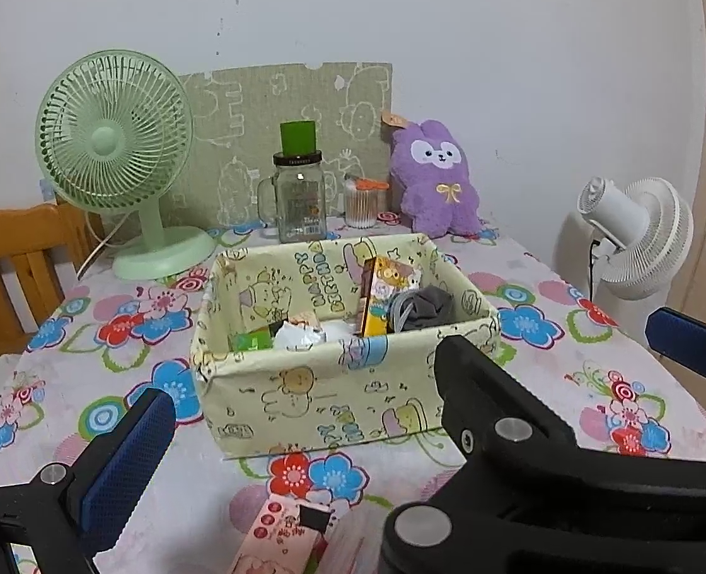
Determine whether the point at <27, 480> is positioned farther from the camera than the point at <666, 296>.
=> no
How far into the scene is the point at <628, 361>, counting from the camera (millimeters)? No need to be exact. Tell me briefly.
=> Around 324 mm.
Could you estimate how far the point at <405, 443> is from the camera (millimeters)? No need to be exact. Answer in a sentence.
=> The point at <405, 443> sits about 265 mm away.
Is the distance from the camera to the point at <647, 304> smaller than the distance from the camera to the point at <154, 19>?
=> no
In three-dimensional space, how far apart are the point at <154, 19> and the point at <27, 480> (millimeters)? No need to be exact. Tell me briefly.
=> 665 mm
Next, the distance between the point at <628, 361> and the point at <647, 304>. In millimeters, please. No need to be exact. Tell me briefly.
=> Looks like 1062 mm.
